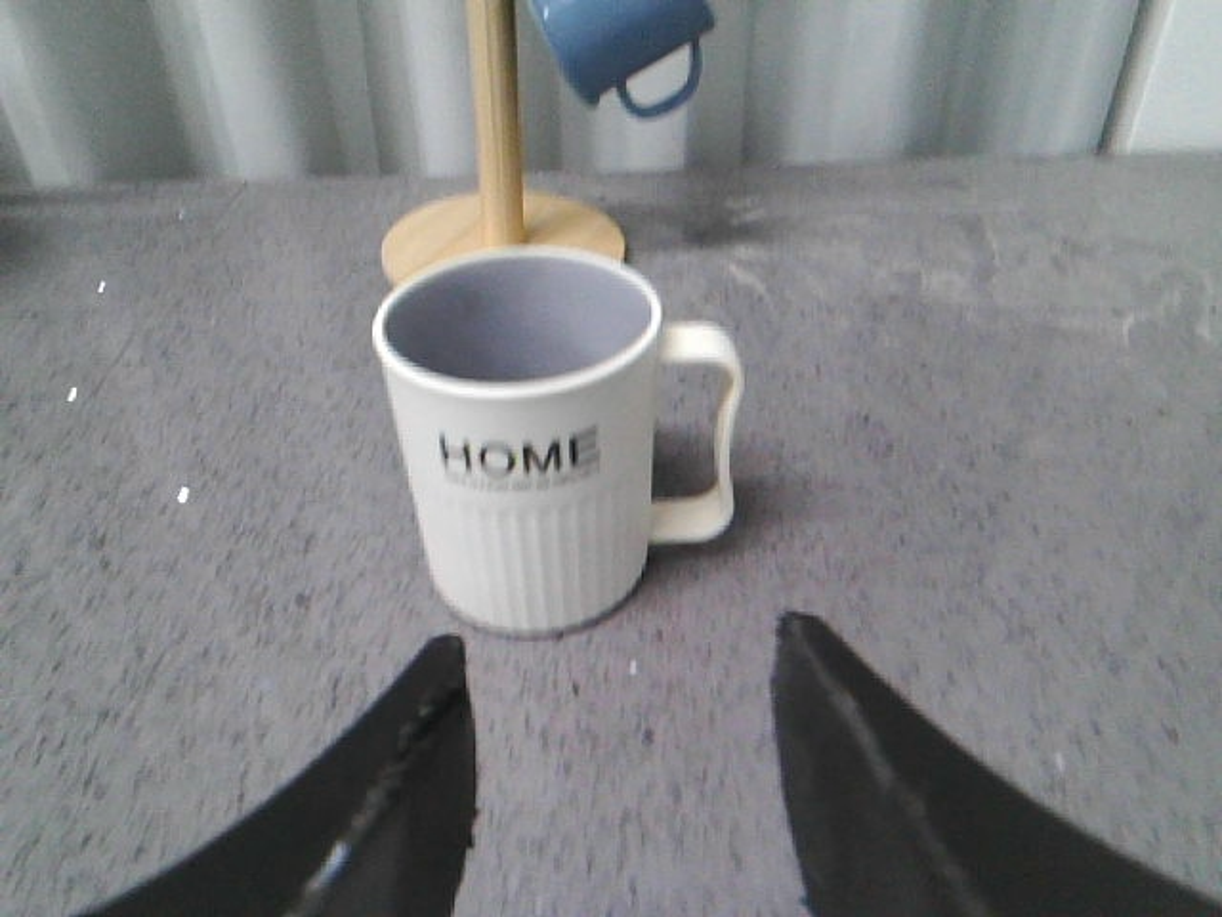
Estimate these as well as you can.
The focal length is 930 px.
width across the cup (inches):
4
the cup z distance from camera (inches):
10
